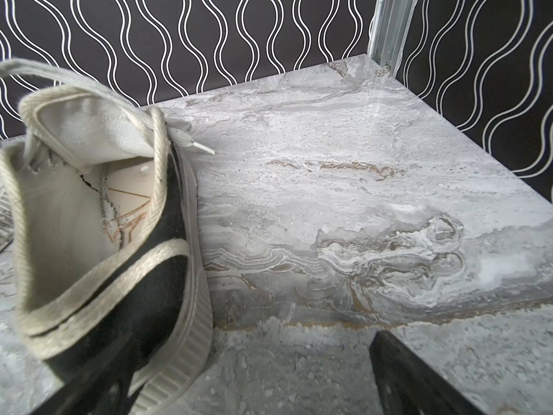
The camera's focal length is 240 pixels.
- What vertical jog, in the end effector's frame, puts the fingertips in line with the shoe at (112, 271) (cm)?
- 1.9 cm up.
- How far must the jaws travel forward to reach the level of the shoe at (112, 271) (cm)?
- 1.8 cm.
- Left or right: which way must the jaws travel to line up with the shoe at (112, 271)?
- Left.
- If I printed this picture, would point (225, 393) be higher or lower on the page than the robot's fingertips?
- Lower.
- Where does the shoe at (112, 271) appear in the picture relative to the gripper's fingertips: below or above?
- Above.
